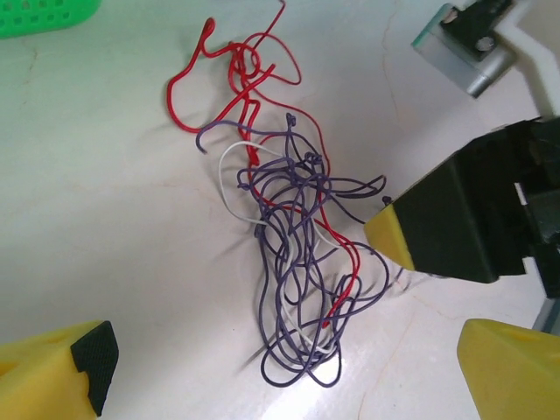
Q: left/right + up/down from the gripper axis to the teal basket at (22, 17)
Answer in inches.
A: Left 5.0 inches / up 3.3 inches.
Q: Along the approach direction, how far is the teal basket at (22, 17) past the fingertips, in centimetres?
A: 11.7 centimetres.
